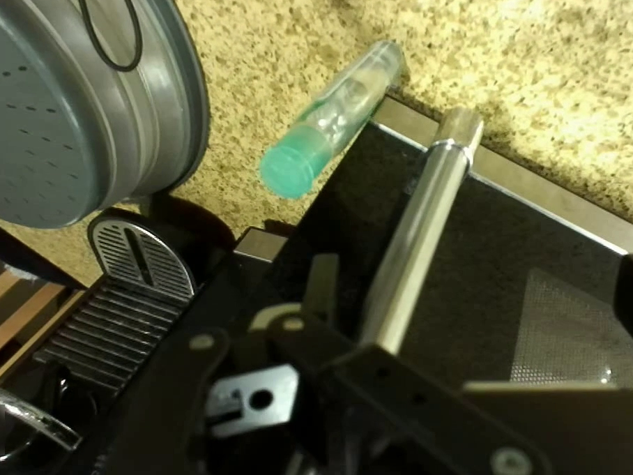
Can the hand, opened 0.05 meters, get around the green-capped bottle at (336, 120)? Reply YES or NO.
YES
Along the viewing direction, how far away is the green-capped bottle at (336, 120)? (in meters) Digits only.
0.220
